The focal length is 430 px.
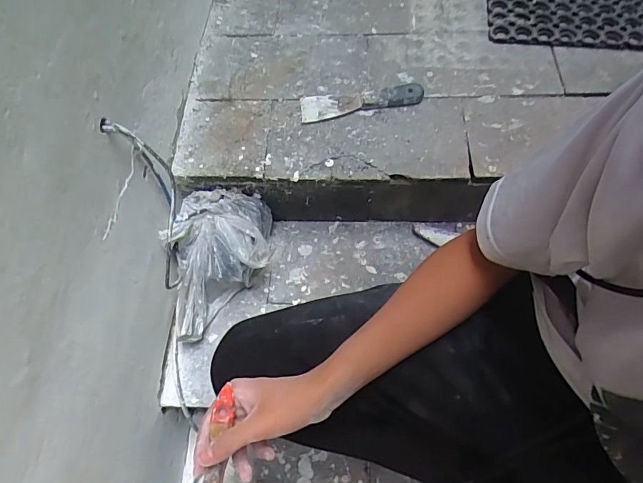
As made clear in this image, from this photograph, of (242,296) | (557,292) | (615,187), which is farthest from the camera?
(242,296)

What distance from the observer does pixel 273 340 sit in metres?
0.481

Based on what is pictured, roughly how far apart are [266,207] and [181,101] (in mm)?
218

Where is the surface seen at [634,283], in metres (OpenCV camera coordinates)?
(0.230, 0.031, 0.315)

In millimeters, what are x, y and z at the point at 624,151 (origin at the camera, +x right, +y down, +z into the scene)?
(187, -56, 264)

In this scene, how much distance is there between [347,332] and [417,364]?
0.084m

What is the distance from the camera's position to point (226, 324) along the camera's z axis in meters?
0.663

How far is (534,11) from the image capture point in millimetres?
795

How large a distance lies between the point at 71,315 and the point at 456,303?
0.389 meters

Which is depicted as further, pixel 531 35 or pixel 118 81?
pixel 531 35

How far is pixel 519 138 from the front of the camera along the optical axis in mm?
655

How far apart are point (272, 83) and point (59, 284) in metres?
0.476

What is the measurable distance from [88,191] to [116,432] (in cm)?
27.7

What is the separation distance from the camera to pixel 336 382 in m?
0.406

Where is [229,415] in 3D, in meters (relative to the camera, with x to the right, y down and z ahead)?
(-0.085, 0.161, 0.396)

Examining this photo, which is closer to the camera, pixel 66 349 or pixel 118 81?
pixel 66 349

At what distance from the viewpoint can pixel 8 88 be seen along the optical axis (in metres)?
0.338

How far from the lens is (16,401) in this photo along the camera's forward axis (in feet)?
1.144

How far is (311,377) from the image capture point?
1.365 feet

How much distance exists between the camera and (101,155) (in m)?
0.472

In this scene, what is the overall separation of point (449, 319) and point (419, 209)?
11.40 inches

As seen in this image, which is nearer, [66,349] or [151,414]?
[66,349]

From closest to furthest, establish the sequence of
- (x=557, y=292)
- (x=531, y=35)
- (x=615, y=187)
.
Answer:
(x=615, y=187) → (x=557, y=292) → (x=531, y=35)
